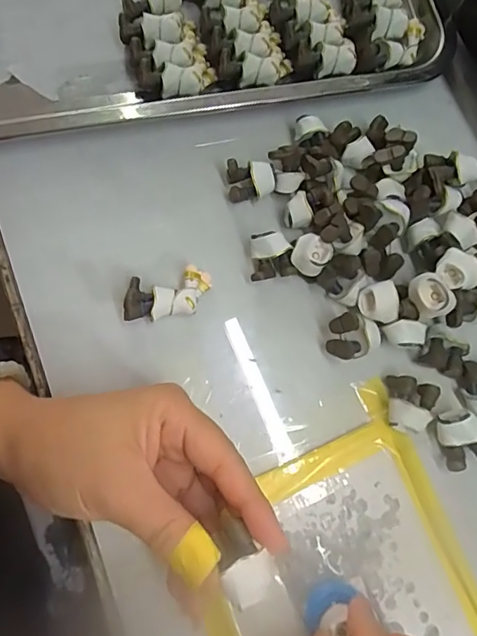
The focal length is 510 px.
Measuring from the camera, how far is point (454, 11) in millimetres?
327

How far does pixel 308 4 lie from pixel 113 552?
343 millimetres

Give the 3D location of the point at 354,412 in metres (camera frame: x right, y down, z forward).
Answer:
(0.064, 0.051, 0.292)

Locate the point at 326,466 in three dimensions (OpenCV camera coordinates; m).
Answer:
(0.046, 0.077, 0.282)

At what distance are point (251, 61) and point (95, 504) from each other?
26.0 centimetres

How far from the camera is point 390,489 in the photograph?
0.933ft

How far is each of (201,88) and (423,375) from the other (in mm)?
217

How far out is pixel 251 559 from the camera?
21.3 centimetres

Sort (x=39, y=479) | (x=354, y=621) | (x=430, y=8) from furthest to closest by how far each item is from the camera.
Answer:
(x=430, y=8), (x=354, y=621), (x=39, y=479)

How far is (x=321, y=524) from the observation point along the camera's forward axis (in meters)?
0.279

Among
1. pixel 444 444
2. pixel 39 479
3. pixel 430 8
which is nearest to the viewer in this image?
pixel 39 479

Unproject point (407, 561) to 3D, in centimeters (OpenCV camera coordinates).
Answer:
(8.6, 12.2, 28.0)

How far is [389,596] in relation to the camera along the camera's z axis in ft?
0.906

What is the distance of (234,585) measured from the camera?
0.211 meters

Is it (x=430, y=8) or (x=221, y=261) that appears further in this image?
(x=430, y=8)

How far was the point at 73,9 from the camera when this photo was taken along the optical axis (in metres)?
0.324

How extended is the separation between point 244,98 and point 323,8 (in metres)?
0.089

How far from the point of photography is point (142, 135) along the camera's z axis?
12.02 inches

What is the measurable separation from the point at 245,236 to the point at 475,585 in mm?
218

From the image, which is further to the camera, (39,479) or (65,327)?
(65,327)

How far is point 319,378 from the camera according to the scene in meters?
0.294

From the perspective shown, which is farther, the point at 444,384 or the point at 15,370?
the point at 444,384

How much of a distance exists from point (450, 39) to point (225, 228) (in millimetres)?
200
